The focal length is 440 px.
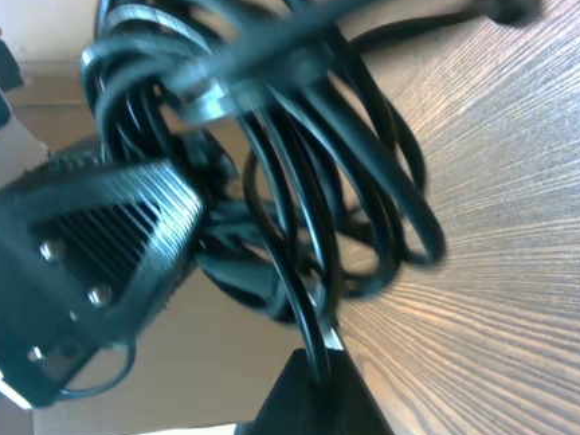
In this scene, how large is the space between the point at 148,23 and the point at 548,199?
0.19 metres

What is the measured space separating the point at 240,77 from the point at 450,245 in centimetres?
26.4

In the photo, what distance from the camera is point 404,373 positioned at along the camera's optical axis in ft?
1.41

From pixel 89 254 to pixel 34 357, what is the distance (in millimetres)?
44

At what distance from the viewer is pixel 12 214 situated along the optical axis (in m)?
0.13

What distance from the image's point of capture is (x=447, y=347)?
325 millimetres

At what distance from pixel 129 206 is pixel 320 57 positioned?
0.08 metres

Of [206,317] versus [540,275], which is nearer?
[540,275]

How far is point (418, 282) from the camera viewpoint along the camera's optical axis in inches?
14.77

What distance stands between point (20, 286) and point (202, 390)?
2.720 ft

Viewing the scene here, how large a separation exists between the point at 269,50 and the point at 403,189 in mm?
34

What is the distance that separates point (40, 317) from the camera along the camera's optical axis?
0.15 meters

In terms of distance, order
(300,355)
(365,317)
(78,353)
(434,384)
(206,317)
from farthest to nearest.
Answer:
(206,317) → (365,317) → (434,384) → (78,353) → (300,355)

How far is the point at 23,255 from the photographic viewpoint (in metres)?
0.14

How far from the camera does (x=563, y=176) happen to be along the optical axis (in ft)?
0.62

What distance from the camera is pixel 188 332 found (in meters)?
0.91

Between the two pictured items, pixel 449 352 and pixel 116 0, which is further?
pixel 449 352

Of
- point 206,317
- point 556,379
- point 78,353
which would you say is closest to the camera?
point 78,353

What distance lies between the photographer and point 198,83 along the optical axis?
8.6cm

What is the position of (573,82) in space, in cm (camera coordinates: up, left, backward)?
(5.8, -12.3, -17.7)

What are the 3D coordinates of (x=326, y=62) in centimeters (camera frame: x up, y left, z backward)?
(2.7, -0.6, -7.4)

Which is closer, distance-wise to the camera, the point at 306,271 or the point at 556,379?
the point at 306,271

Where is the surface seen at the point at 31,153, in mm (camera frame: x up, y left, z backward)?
(24, 94, -166)
